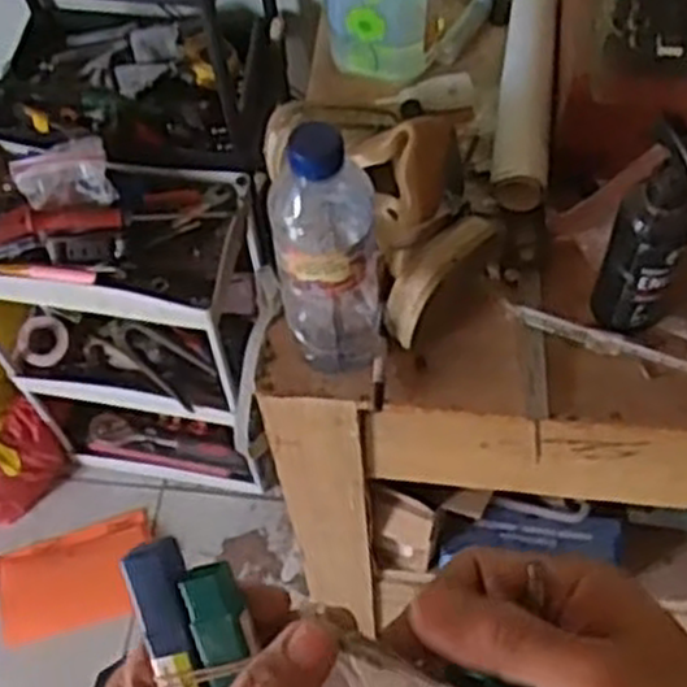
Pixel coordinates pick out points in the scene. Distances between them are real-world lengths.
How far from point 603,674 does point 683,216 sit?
39.1cm

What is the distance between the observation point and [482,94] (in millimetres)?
857

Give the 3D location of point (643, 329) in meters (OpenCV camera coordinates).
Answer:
(0.220, -0.010, 0.740)

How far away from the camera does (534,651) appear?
32.7cm

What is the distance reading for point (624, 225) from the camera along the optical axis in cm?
66.9

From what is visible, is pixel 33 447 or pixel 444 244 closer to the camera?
pixel 444 244

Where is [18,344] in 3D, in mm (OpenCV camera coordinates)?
(-408, 2, 1260)

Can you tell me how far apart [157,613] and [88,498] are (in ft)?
3.948

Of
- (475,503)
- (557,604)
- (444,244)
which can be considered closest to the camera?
(557,604)

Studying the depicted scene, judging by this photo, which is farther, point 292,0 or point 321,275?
point 292,0

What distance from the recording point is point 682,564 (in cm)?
111.0

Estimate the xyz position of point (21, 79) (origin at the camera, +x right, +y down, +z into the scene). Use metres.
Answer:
(-0.371, -0.304, 1.151)

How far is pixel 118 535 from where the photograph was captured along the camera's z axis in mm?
1467

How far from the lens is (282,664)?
340mm

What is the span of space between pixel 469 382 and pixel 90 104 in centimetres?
60.9

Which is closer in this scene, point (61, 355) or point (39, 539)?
point (61, 355)

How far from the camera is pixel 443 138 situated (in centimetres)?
71.4

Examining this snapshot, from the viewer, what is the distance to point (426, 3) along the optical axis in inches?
31.73

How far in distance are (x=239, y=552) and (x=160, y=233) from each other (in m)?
0.585

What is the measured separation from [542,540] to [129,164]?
593 millimetres

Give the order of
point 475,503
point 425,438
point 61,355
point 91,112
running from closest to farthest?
point 425,438 → point 475,503 → point 91,112 → point 61,355

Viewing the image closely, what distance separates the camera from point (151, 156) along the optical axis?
1.087 m

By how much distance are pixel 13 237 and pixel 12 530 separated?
59.7 cm
